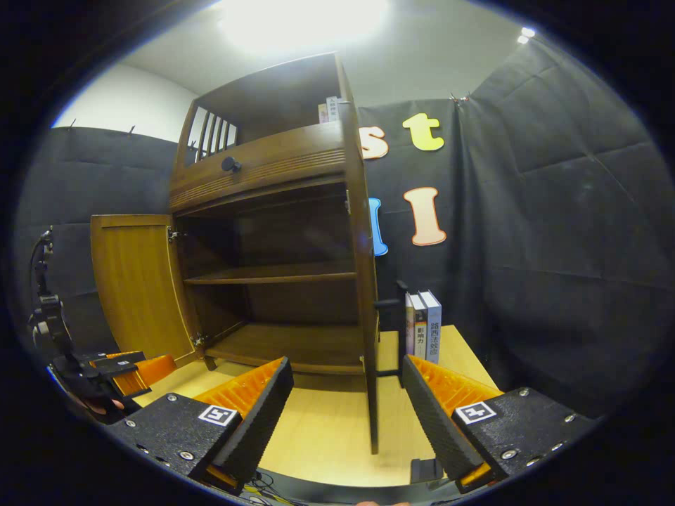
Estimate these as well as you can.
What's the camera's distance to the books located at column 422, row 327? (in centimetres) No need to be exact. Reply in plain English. Looking through the camera, the books located at column 422, row 327 is about 51 centimetres away.
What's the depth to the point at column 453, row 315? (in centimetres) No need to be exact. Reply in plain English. The range from the camera to the point at column 453, row 315 is 98 centimetres.
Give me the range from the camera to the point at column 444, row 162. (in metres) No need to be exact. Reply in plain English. The depth of the point at column 444, row 162 is 0.96 metres.
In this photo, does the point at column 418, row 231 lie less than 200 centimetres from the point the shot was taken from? yes
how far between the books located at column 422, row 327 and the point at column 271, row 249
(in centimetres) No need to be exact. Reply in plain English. The distance separating the books located at column 422, row 327 and the point at column 271, row 249 is roughly 62 centimetres.
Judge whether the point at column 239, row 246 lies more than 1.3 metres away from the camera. no
